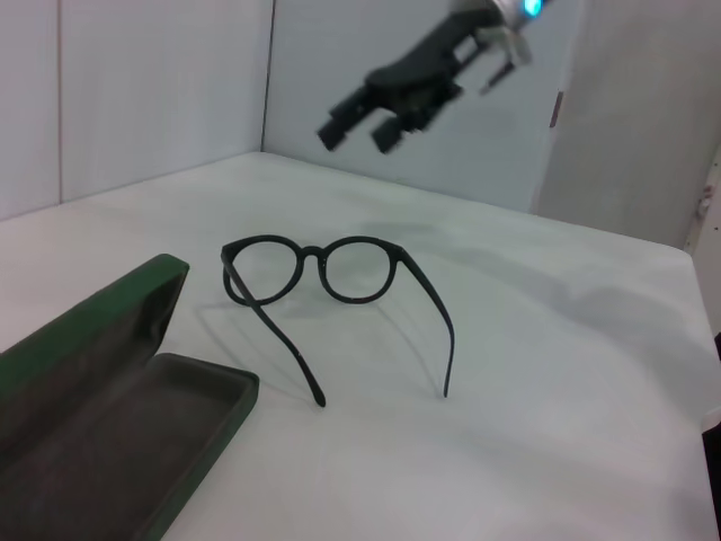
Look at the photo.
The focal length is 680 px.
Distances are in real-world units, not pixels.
| est. distance point (x=131, y=442) to point (x=625, y=442) | 285 mm |
| est. distance point (x=692, y=436) to point (x=549, y=158) | 531 mm |
| est. distance point (x=322, y=304) to point (x=19, y=264) | 233 mm |
| point (x=692, y=436) camera range | 435 mm |
| depth to point (x=549, y=158) | 899 mm |
| point (x=322, y=304) z distance from camera | 539 mm |
| measured depth of point (x=625, y=442) | 417 mm |
